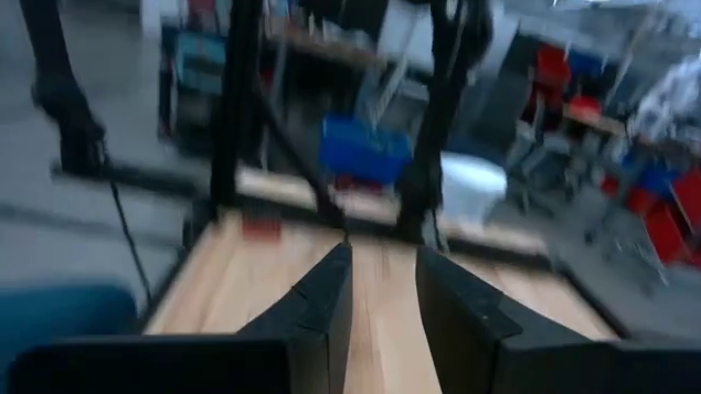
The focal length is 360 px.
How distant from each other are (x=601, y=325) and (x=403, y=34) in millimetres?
3973

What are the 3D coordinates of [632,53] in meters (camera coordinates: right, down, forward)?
(3.284, -1.674, 4.117)

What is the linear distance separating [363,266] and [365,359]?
0.19 meters

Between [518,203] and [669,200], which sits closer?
[669,200]

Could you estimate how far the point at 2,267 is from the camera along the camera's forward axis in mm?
1325

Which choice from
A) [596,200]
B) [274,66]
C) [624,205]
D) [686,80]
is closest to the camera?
[274,66]

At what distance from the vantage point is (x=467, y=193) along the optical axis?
5.881 feet

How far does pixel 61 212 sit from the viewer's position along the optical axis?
1.66 meters

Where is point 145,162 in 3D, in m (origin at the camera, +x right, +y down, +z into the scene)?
(-1.320, -0.219, 2.293)

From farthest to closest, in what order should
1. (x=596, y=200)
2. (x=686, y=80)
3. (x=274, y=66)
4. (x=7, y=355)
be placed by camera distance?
1. (x=596, y=200)
2. (x=686, y=80)
3. (x=274, y=66)
4. (x=7, y=355)

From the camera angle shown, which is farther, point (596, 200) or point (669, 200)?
point (596, 200)

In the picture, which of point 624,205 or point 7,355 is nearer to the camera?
point 7,355

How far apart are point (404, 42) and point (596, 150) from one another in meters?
2.28

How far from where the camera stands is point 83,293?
52.8 cm

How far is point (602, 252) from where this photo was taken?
3020mm

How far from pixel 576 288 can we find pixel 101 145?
0.94 metres

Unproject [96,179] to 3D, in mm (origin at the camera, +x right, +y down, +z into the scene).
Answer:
(-435, -30, 609)

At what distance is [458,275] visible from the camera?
84 mm

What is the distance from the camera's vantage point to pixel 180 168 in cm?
233.6

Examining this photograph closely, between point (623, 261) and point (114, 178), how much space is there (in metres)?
3.54

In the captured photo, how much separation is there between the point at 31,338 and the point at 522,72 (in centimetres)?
484.7

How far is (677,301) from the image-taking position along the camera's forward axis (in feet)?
8.33

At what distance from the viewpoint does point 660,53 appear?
4010 mm
